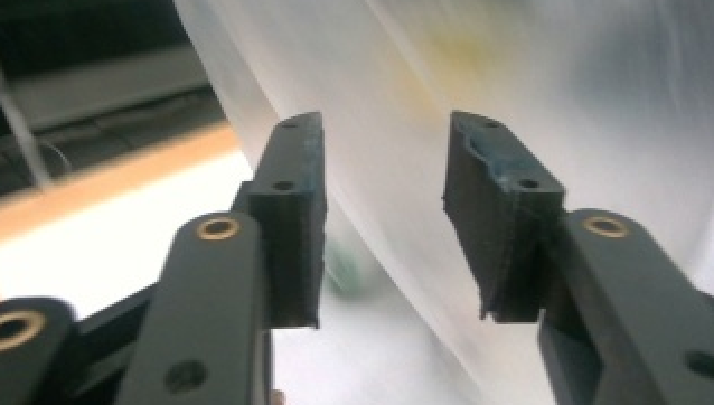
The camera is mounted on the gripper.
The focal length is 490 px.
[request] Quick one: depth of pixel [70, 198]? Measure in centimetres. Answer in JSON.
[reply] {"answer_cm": 43.3}
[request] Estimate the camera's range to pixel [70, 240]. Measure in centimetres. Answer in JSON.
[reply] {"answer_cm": 36.8}
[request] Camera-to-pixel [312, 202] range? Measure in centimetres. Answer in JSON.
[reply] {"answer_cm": 8.5}
